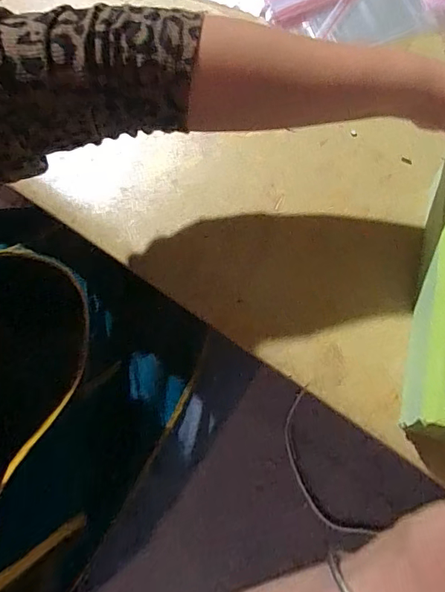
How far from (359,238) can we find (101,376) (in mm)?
293

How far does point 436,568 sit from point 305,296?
18.9cm

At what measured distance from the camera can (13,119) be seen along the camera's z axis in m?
0.22

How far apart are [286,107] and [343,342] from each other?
20.5cm

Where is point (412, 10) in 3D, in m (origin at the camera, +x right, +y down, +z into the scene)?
(0.236, -0.349, 0.412)

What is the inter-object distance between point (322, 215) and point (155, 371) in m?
0.25

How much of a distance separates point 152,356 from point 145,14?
14.56 inches

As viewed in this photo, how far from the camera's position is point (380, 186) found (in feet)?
1.27

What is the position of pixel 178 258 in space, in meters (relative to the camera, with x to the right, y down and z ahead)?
(-0.035, -0.040, 0.399)

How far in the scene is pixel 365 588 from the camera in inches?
11.71

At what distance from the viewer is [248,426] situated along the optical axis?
1.10m

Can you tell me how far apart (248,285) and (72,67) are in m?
0.23

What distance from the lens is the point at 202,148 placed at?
1.352ft

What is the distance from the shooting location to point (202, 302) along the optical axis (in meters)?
0.39

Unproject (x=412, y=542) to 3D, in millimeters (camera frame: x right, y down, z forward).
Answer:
(112, 130, 277)

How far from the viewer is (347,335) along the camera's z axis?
0.37 metres

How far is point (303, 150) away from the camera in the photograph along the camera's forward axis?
1.314 feet

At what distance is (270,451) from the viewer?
106.4cm
